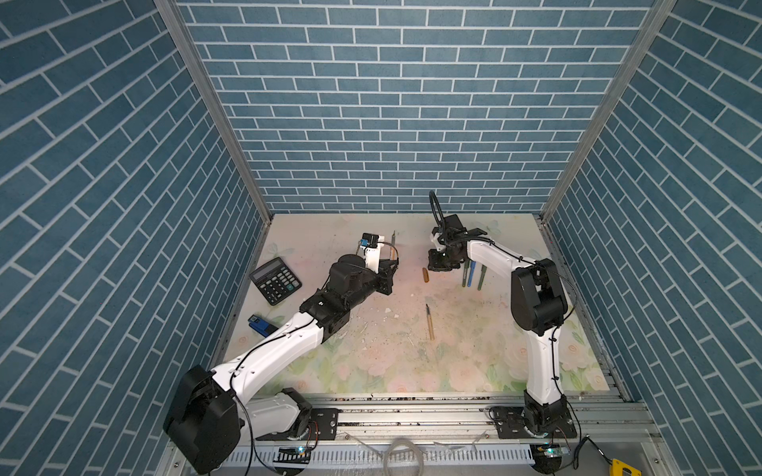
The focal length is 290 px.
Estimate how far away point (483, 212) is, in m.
1.234
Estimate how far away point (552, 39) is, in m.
0.775
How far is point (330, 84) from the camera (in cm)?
86.0
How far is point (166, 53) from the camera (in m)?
0.731
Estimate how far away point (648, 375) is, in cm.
76.9
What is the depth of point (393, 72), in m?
0.835
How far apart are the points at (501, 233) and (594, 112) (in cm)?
50.0
